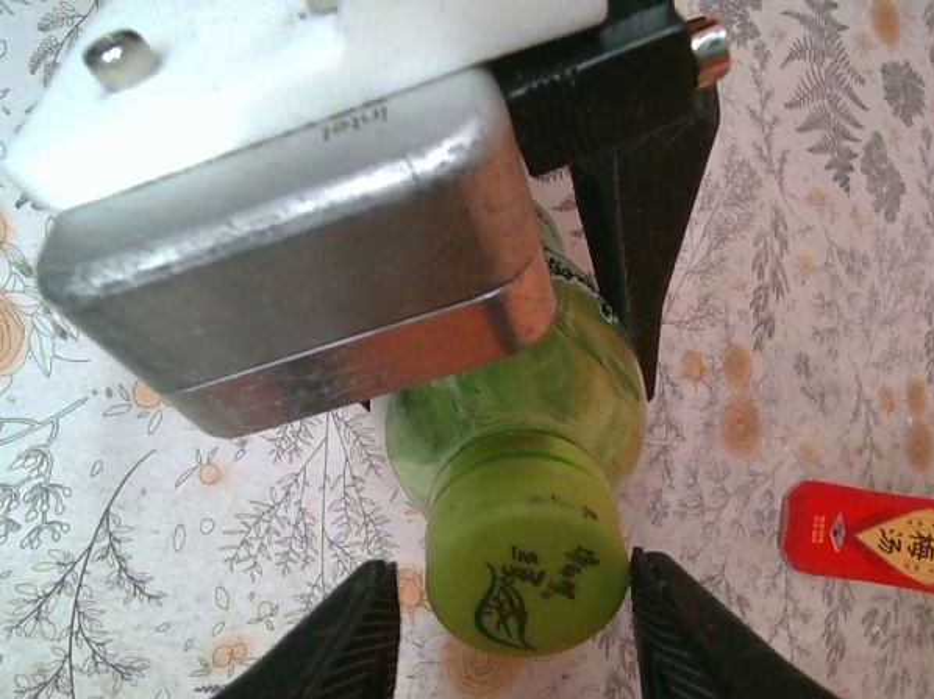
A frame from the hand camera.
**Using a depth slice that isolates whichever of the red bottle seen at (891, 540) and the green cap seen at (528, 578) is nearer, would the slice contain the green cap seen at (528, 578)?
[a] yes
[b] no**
[a]

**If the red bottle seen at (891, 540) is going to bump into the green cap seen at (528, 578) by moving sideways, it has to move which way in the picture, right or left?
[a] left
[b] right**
[a]

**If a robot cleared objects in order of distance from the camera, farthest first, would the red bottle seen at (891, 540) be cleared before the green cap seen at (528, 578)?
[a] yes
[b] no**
[a]

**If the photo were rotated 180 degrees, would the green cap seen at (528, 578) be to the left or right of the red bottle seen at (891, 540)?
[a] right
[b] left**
[a]

